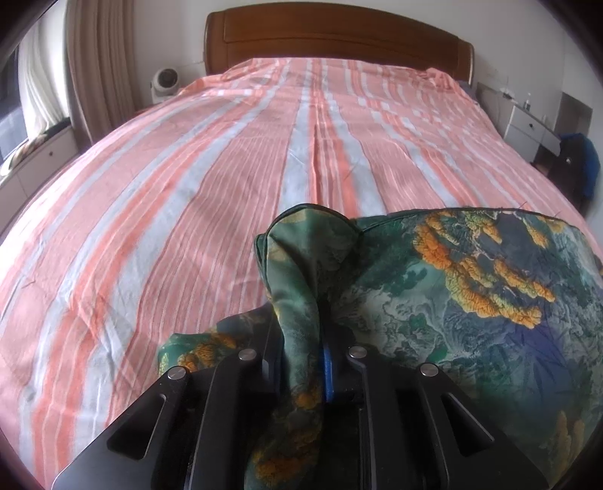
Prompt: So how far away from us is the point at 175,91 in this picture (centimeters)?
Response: roughly 115.9 cm

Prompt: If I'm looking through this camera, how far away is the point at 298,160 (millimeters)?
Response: roughly 252 mm

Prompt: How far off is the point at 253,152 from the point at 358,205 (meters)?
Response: roughly 0.153 m

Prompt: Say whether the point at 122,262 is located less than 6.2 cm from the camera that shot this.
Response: nope

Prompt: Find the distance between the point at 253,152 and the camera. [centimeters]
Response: roughly 26.7 cm

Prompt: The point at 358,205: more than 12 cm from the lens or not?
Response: yep

